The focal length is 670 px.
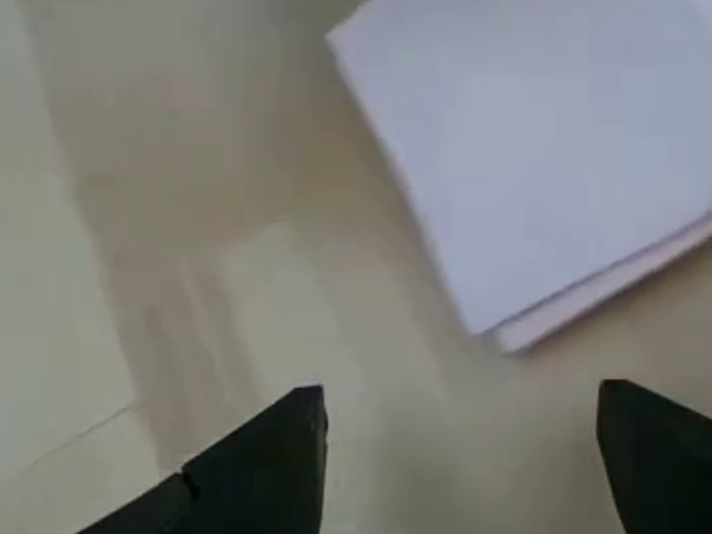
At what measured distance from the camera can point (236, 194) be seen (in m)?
0.142

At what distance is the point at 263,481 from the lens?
7.3 centimetres

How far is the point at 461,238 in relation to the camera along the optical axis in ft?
0.373

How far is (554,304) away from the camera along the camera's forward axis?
107 millimetres

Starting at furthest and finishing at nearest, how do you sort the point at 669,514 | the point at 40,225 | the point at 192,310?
the point at 40,225 > the point at 192,310 > the point at 669,514

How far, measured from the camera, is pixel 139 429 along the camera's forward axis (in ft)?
0.437

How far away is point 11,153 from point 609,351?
148 mm

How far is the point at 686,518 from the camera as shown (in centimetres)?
7.7

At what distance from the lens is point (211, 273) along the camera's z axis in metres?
0.139

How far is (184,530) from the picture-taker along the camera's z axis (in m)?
0.062

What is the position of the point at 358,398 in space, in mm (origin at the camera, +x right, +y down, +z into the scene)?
(1, 24, 119)

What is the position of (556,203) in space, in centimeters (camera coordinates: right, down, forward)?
(3.3, -1.0, 10.8)

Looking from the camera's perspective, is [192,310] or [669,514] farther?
[192,310]

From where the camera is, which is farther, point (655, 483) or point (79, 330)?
point (79, 330)

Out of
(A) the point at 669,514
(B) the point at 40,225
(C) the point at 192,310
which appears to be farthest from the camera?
(B) the point at 40,225

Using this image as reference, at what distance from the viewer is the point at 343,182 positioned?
5.28 inches

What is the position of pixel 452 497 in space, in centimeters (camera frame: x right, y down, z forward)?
(1.6, 3.8, 10.8)

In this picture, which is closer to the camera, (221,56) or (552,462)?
(552,462)

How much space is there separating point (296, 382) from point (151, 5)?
105mm

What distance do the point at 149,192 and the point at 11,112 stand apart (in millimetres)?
53

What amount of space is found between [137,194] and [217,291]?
0.033 meters

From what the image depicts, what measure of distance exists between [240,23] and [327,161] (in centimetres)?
4.5

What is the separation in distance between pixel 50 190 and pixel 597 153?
0.124m
